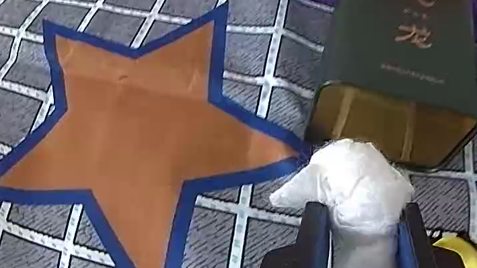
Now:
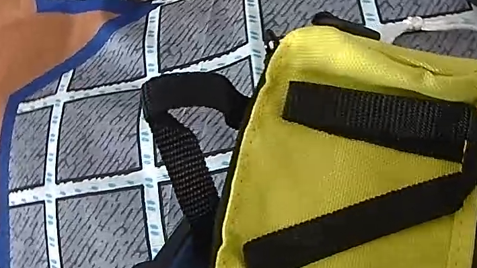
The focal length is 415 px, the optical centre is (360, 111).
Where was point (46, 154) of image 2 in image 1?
[229, 254]
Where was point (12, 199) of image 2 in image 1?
out of view
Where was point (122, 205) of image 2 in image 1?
out of view
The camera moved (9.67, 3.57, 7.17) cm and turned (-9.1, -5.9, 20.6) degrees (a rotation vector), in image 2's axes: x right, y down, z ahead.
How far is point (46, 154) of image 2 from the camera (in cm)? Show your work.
Same point in image 1: (229, 254)
Lens distortion: too large to triangulate
Estimated depth ≈ 12.2 cm
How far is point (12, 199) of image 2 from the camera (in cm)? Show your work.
Same point in image 1: out of view, so can't triangulate
Estimated depth ≈ 11.4 cm
